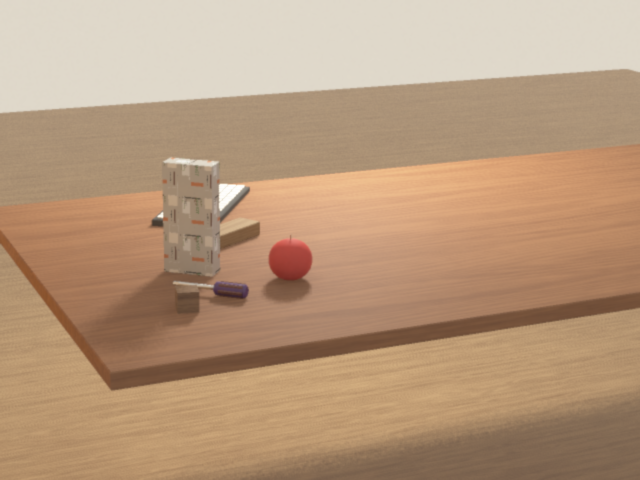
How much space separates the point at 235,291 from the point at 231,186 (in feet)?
2.28

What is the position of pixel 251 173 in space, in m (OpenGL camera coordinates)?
(-0.291, 0.282, -5.741)

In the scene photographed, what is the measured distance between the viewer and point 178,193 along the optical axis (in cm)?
238.7

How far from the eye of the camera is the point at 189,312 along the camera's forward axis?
2232 millimetres

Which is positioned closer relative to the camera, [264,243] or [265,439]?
[264,243]

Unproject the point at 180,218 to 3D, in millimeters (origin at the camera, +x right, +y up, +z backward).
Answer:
(-247, 38, -2400)

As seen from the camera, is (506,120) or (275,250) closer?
(275,250)

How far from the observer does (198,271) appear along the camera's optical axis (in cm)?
241.8

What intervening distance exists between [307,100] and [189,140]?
1.15m

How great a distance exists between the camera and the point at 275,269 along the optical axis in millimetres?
2375

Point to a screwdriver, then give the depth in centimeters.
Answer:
(222, 288), 230.0 centimeters

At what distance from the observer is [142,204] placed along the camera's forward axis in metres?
2.87

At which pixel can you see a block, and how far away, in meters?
[238,231], 2.608 meters

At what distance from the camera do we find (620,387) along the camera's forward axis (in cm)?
358.1

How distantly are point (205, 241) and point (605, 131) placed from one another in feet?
14.98

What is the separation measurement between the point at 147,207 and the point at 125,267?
1.332ft

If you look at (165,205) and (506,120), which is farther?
(506,120)

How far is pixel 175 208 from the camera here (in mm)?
2397

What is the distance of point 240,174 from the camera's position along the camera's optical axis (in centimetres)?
572.2
